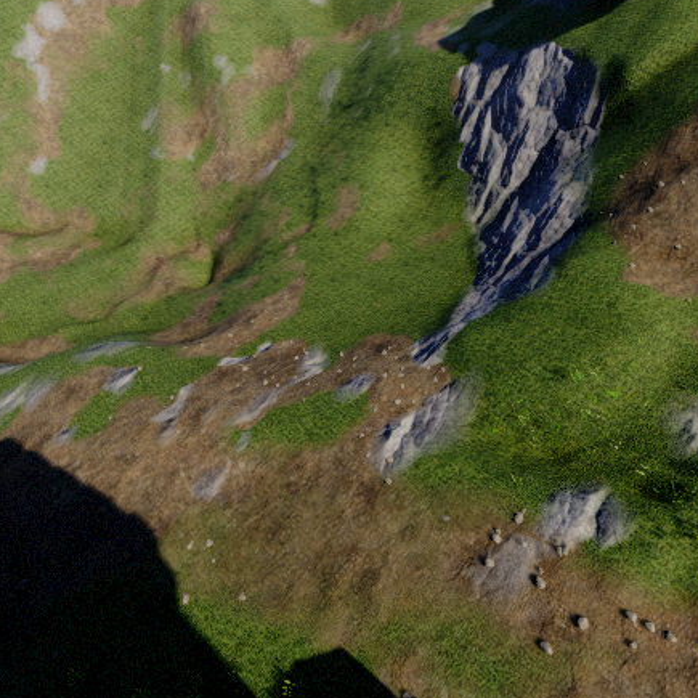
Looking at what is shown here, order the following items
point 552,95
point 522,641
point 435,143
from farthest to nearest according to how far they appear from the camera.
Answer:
point 435,143 → point 552,95 → point 522,641

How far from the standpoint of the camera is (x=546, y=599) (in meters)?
14.4

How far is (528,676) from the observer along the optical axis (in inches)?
533

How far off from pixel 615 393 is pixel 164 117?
159ft

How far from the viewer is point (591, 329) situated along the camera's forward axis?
19.0 meters

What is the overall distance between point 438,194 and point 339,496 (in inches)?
905

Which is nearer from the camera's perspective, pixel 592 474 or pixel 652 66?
pixel 592 474

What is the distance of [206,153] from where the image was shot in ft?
157

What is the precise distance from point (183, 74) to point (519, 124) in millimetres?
37028

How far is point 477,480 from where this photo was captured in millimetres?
17468

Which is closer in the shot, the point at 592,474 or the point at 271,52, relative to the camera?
the point at 592,474

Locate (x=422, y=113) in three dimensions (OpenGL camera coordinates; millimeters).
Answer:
(5713, 18167, -37226)

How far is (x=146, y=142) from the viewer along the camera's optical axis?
49.5 meters

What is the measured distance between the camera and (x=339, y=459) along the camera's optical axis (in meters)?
20.5

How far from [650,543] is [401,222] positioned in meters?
25.1

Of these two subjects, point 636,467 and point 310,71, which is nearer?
point 636,467

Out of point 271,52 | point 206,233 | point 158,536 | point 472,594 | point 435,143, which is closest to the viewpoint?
point 472,594

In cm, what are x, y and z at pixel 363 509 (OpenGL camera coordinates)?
(57, -542, -1860)

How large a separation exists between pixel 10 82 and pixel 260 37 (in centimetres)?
2575

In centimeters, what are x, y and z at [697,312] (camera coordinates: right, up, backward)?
(1273, 136, -1790)

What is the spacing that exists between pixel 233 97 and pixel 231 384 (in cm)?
3396

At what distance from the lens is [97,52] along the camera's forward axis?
53704 millimetres

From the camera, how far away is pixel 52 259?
150 feet
